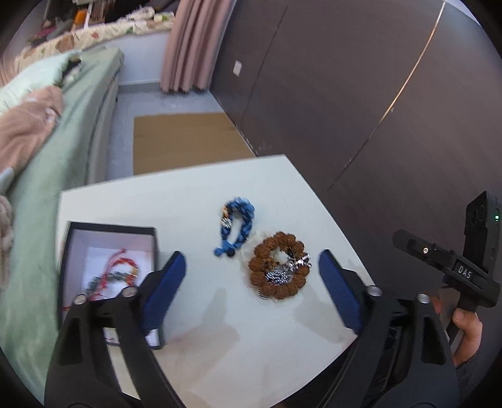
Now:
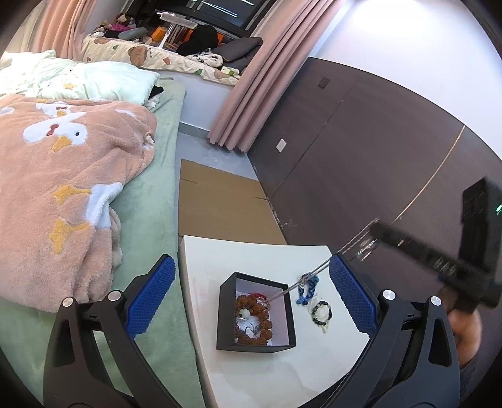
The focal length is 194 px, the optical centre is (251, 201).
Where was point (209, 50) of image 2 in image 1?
[140, 7]
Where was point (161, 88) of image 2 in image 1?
[78, 61]
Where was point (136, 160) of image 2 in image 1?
[37, 137]
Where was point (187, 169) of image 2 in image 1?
[141, 125]
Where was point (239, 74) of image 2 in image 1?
[174, 16]
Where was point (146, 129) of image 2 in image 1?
[46, 105]
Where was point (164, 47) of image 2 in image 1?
[90, 25]
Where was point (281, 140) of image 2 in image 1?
[236, 63]
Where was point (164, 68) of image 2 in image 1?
[95, 43]
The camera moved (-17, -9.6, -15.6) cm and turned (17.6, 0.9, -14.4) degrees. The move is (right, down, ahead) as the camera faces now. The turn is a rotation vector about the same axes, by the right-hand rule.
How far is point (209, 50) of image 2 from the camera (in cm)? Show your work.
Same point in image 1: (140, 7)
Lens distortion: too large to triangulate
Estimated depth ~ 150.8 cm
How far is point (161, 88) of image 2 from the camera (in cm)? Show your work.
Same point in image 1: (78, 61)
Lens distortion: too large to triangulate
Estimated depth ~ 72.6 cm
